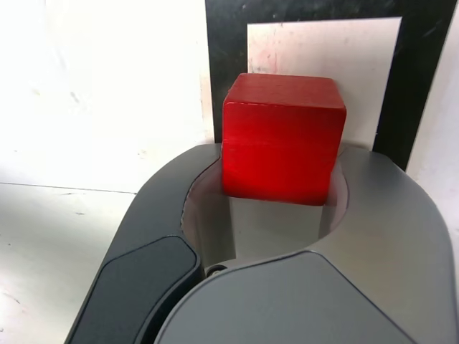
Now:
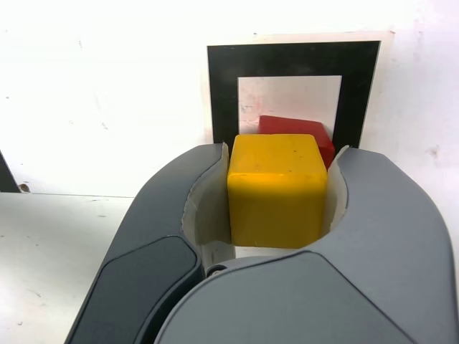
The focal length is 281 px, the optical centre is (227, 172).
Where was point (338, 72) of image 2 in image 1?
[398, 13]
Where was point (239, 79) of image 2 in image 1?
[250, 27]
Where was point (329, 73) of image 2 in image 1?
[383, 14]
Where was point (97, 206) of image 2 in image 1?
[73, 200]
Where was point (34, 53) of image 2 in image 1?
out of view
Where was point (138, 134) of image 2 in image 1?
[115, 108]
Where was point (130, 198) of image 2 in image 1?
[113, 192]
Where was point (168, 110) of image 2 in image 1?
[153, 74]
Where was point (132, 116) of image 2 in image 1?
[107, 83]
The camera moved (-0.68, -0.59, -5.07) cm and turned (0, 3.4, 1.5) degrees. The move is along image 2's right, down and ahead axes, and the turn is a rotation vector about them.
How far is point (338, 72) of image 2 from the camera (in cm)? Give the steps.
Same point in image 1: (398, 13)
Lens distortion: small
Corrected for the turn = (398, 13) rotated by (0, -3.4, -1.5) degrees = (372, 14)
Parallax in y = 14 - 72 = -58 px
Pixels from centre = 14 - 172 = -158 px
Depth = (focal length * move down - pixels from centre * move ahead) / parallax = (281 * (-0.59) - (-158) * (-5.07)) / (-58) = (-165.79 - 801.06) / (-58) = -966.85 / (-58) = 16.7 cm
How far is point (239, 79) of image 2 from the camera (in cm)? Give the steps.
Same point in image 1: (250, 27)
Lens distortion: small
Corrected for the turn = (250, 27) rotated by (0, -3.4, -1.5) degrees = (229, 27)
Parallax in y = 27 - 79 = -52 px
Pixels from centre = 27 - 172 = -145 px
Depth = (focal length * move down - pixels from centre * move ahead) / parallax = (281 * (-0.59) - (-145) * (-5.07)) / (-52) = (-165.79 - 735.15) / (-52) = -900.94 / (-52) = 17.3 cm
